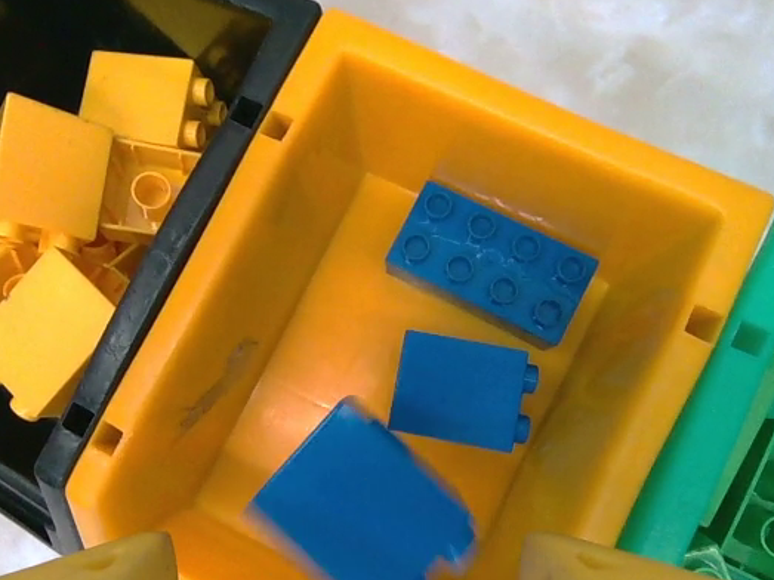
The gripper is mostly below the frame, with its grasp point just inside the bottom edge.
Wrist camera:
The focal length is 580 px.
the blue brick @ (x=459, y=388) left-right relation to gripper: Right
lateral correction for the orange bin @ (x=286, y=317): Left
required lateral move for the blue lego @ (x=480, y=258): Right
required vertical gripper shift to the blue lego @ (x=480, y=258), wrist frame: Up by 0.013 meters
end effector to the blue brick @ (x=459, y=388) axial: 0.086 meters
